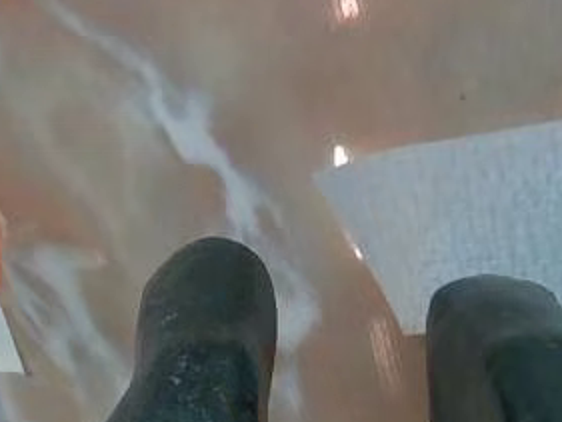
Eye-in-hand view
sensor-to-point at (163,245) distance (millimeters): 179
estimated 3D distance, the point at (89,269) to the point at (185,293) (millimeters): 110
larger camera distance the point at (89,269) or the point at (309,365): point at (89,269)
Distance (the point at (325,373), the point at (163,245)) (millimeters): 47
